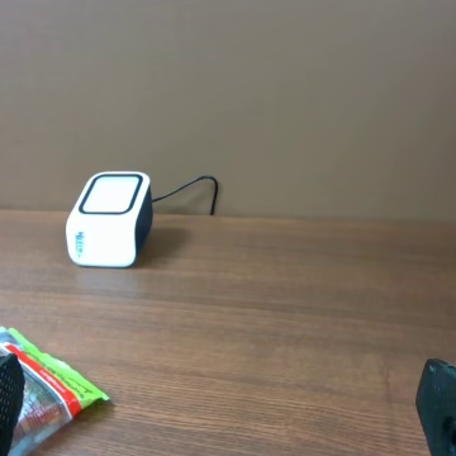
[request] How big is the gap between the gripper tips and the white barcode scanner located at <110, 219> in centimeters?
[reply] 42.6
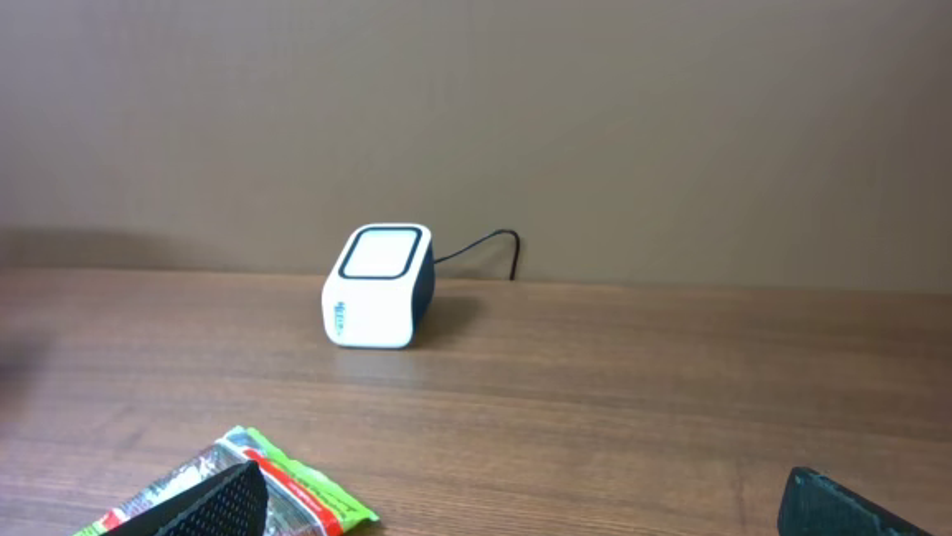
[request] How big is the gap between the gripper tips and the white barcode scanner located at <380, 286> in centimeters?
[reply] 42.6
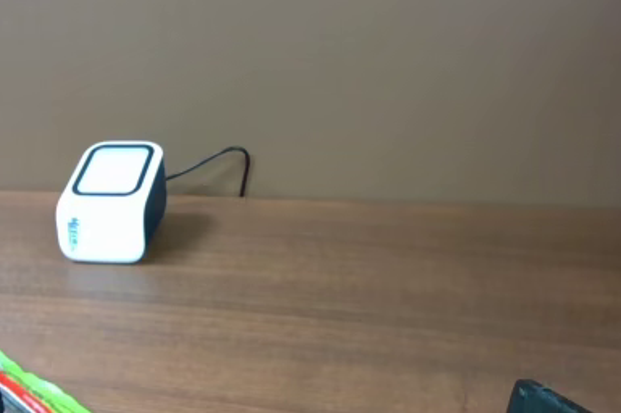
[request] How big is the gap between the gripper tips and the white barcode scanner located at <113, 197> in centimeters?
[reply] 43.2
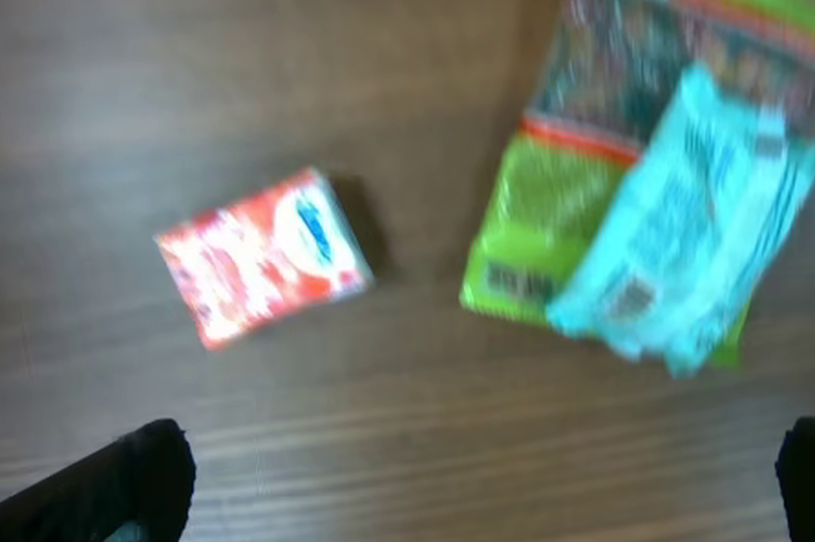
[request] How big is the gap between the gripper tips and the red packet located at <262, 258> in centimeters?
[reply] 17.3
